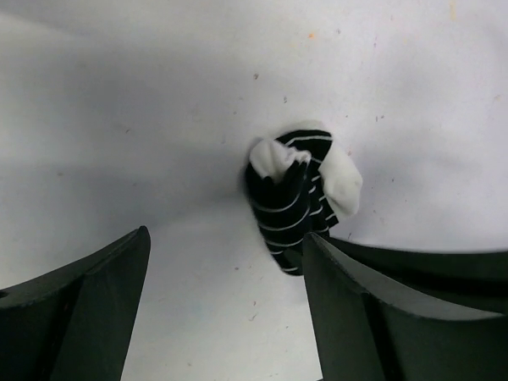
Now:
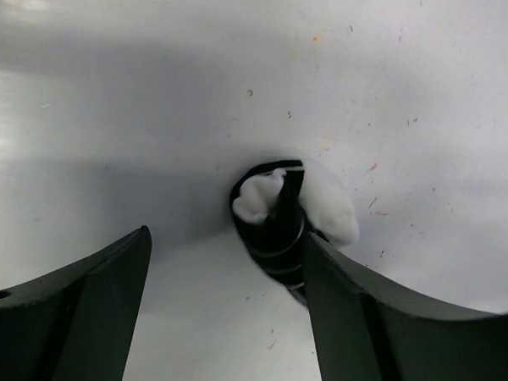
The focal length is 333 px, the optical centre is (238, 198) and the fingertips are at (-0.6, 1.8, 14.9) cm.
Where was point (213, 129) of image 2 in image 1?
[221, 108]
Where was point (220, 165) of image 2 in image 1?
[228, 138]
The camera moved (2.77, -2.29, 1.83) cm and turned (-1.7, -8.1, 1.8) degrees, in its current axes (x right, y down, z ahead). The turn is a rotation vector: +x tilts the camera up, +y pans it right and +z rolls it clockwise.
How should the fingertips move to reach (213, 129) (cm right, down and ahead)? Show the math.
In image 1: (221, 108)
Lens distortion: small
Corrected for the turn = (221, 108) rotated by (1.7, 8.1, -1.8) degrees = (265, 97)
Disparity in x = 265 - 213 = 52 px
Pixels from centre = 265 - 238 = 27 px
Depth = (focal length * move right - pixels from centre * move ahead) / disparity = (333 * 2.77 - 27 * 1.83) / 52 = (922.41 - 49.41) / 52 = 873 / 52 = 16.8 cm
Right of the camera = (x - centre x) * depth / focal length = (213 - 238) * 16.8 / 333 = -1.3 cm
Down from the camera = (y - centre y) * depth / focal length = (129 - 198) * 16.8 / 333 = -3.5 cm
From the fingertips = (right, down, depth) - fingertips = (-1.3, -3.5, 16.8) - (-0.6, 1.8, 14.9) = (-0.7, -5.3, 1.9) cm
If I closed now, would that point be between the fingertips? no
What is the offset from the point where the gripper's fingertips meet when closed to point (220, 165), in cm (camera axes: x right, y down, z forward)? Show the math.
In image 1: (228, 138)
Lens distortion: small
Corrected for the turn = (228, 138) rotated by (1.7, 8.1, -1.8) degrees = (273, 127)
Disparity in x = 273 - 220 = 53 px
Pixels from centre = 273 - 238 = 35 px
Depth = (focal length * move right - pixels from centre * move ahead) / disparity = (333 * 2.77 - 35 * 1.83) / 53 = (922.41 - 64.05) / 53 = 858.36 / 53 = 16.2 cm
Right of the camera = (x - centre x) * depth / focal length = (220 - 238) * 16.2 / 333 = -0.9 cm
Down from the camera = (y - centre y) * depth / focal length = (165 - 198) * 16.2 / 333 = -1.6 cm
From the fingertips = (right, down, depth) - fingertips = (-0.9, -1.6, 16.2) - (-0.6, 1.8, 14.9) = (-0.3, -3.4, 1.3) cm
If I closed now, would that point be between the fingertips? no
